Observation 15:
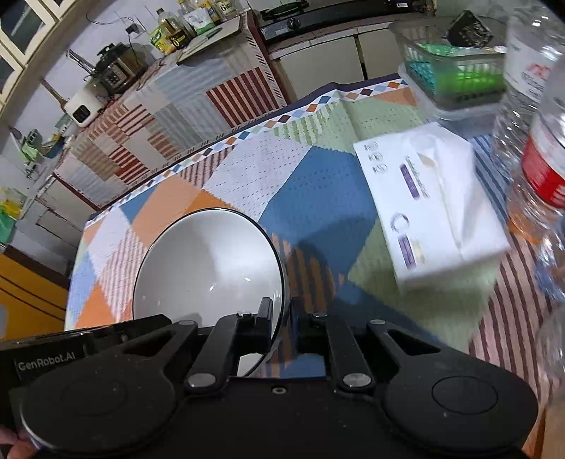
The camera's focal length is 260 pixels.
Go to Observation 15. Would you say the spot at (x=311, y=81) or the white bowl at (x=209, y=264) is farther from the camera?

The spot at (x=311, y=81)

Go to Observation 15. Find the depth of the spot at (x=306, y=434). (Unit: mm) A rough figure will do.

42 millimetres

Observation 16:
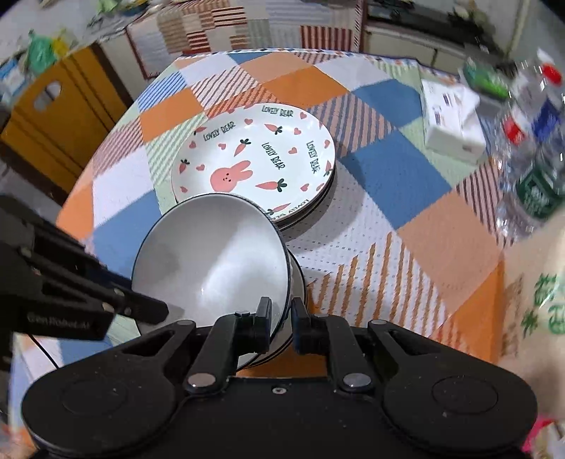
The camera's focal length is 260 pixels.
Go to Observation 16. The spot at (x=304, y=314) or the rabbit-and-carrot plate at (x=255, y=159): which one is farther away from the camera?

The rabbit-and-carrot plate at (x=255, y=159)

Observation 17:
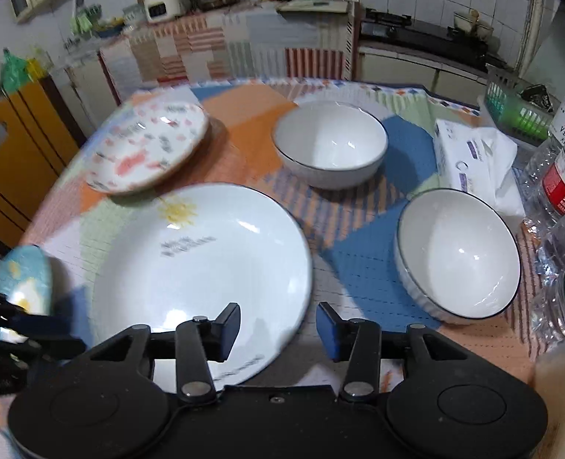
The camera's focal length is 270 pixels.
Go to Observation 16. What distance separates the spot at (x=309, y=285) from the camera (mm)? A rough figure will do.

272 millimetres

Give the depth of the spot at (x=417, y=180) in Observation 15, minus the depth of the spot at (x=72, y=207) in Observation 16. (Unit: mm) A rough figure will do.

-202 millimetres

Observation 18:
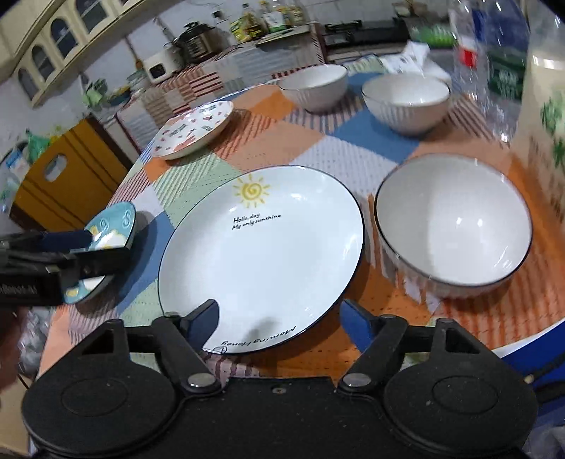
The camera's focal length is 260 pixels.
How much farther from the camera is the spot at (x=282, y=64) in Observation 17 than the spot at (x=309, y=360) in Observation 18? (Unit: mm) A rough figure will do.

896 millimetres

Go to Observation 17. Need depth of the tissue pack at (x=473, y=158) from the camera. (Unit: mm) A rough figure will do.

237 millimetres

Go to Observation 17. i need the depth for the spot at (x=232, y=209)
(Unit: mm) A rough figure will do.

260 millimetres

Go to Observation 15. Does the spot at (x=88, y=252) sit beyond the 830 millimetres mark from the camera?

No

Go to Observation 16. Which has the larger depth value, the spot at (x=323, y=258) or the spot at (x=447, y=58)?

The spot at (x=447, y=58)

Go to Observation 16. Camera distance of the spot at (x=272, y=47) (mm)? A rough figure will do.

1076 millimetres

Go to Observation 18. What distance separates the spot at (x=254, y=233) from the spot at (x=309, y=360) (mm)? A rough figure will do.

141 millimetres

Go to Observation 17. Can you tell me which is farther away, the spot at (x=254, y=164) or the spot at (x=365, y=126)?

The spot at (x=254, y=164)

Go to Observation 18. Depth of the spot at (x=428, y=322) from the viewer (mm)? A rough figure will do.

165 millimetres

